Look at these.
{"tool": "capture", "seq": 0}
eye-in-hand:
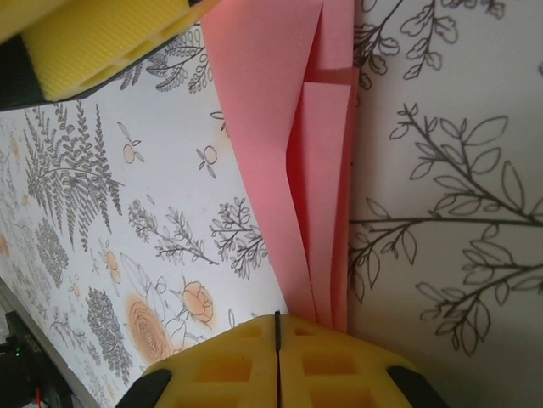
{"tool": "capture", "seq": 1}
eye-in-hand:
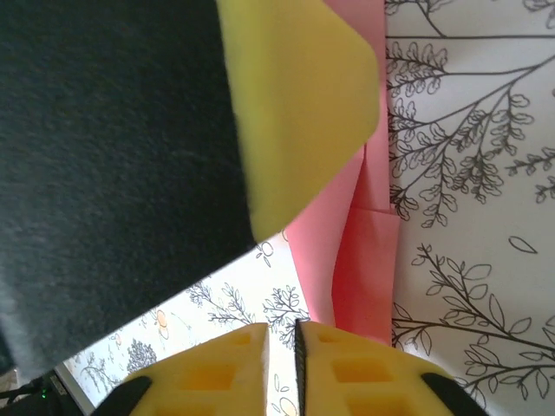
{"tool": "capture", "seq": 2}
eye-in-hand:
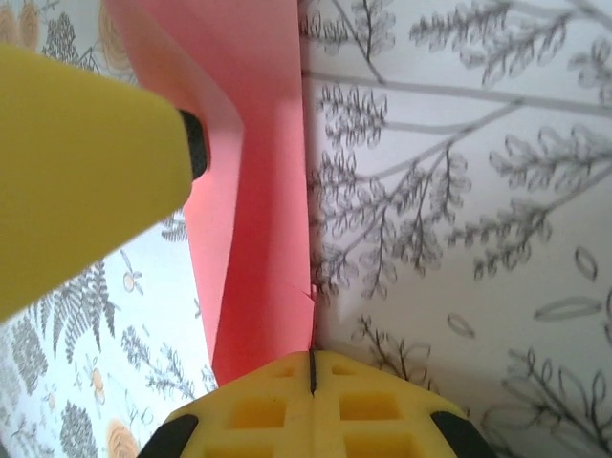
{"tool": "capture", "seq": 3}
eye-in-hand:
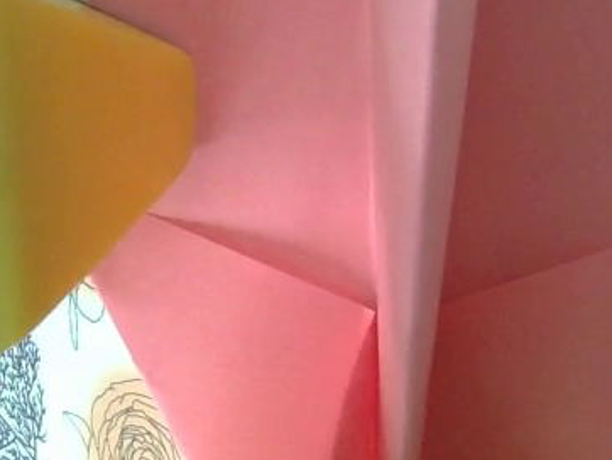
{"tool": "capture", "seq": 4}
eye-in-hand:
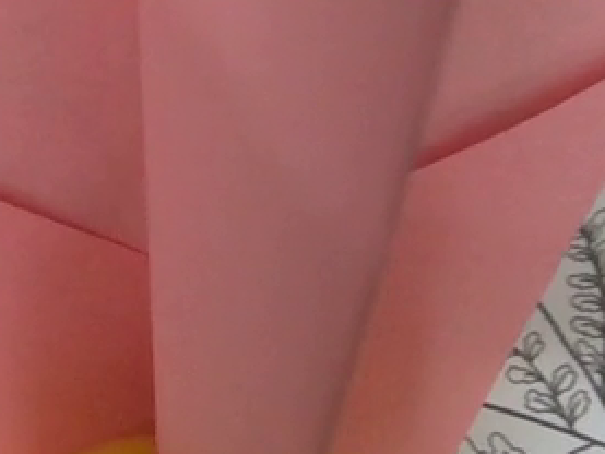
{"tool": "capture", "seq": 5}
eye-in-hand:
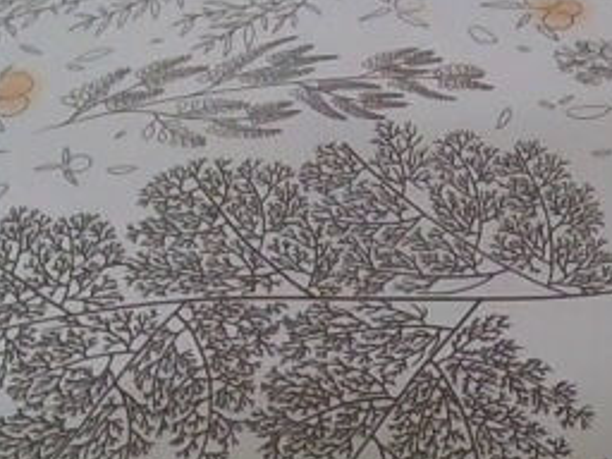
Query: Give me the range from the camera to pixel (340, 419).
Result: around 0.181 m
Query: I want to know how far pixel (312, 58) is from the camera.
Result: around 0.247 m
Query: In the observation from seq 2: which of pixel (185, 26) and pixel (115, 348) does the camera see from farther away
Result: pixel (115, 348)
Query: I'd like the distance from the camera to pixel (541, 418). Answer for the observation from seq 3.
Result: around 0.088 m
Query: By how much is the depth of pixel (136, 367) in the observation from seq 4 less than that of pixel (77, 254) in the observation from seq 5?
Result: 0.126 m
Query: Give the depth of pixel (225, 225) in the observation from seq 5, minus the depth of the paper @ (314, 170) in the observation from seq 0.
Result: 0.140 m
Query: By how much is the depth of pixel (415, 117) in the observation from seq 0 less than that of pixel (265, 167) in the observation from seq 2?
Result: 0.035 m
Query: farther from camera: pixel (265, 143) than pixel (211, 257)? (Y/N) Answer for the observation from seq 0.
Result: N
